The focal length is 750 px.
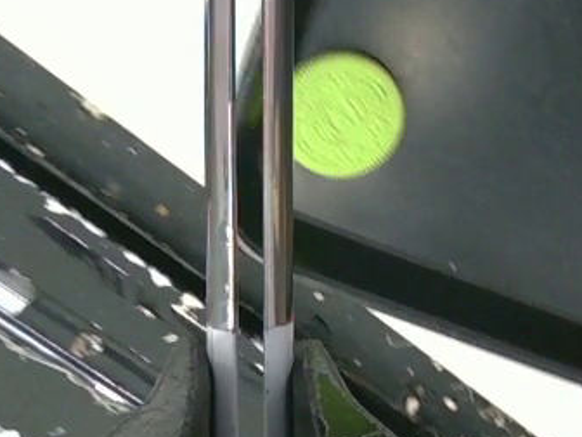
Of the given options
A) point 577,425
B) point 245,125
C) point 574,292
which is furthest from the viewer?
point 577,425

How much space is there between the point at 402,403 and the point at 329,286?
0.10 m

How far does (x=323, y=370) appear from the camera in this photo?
0.12 meters

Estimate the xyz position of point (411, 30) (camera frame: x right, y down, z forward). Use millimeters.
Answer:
(41, -64, 263)

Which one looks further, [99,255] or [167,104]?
[99,255]

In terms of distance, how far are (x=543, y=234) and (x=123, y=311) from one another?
172 millimetres

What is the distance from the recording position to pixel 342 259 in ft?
0.94

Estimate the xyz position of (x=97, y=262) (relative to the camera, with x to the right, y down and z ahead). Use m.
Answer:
(-0.079, 0.018, 0.304)

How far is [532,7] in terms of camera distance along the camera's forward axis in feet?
0.85

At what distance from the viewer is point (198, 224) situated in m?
0.30

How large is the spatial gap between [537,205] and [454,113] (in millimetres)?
49

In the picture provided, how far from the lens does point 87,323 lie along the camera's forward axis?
1.034 ft

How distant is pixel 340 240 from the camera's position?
0.29 metres

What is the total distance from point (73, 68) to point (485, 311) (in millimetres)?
180

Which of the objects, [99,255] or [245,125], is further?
[99,255]

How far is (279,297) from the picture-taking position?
0.14 metres

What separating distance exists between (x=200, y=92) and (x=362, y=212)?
3.00 inches

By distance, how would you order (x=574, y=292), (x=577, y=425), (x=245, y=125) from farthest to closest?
(x=577, y=425)
(x=574, y=292)
(x=245, y=125)

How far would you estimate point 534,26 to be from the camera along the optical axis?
0.26m

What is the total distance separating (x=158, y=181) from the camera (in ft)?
0.99

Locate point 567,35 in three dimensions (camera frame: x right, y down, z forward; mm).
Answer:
(94, -62, 261)
